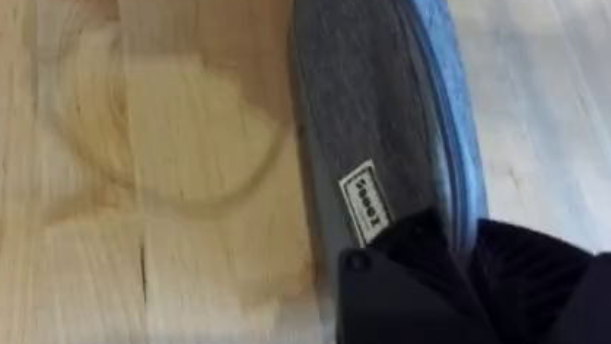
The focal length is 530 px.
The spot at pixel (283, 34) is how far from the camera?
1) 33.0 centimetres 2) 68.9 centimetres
1) 33.0 centimetres
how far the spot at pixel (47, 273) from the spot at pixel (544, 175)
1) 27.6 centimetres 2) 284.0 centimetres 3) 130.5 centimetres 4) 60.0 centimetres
1) 27.6 centimetres
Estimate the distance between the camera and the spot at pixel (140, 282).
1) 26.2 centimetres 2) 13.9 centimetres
1) 26.2 centimetres
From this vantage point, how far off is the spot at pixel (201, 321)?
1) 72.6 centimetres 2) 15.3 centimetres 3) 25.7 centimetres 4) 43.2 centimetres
3) 25.7 centimetres
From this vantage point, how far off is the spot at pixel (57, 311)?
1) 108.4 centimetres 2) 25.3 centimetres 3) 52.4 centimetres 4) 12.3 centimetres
2) 25.3 centimetres
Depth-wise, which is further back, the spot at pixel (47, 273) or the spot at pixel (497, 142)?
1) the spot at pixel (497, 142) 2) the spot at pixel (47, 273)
1) the spot at pixel (497, 142)
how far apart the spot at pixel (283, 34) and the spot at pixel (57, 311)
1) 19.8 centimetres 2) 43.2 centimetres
1) 19.8 centimetres
